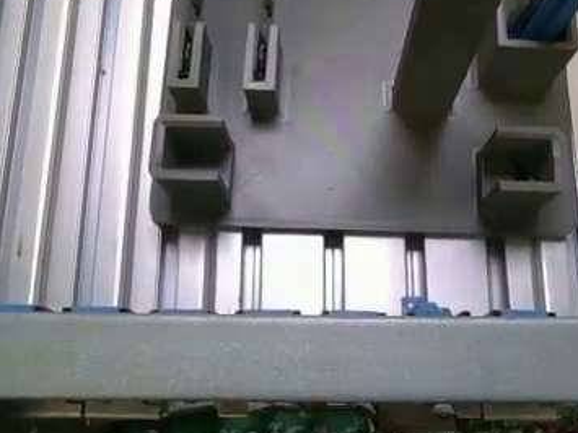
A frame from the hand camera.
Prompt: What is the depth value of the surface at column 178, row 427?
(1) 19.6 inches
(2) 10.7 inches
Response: 2

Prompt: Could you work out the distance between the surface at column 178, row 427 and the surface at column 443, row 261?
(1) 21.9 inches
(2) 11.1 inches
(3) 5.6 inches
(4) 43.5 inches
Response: 3

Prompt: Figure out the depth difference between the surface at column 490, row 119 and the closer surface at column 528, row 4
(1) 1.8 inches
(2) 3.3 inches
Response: 1

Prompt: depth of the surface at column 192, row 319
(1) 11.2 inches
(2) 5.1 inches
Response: 2

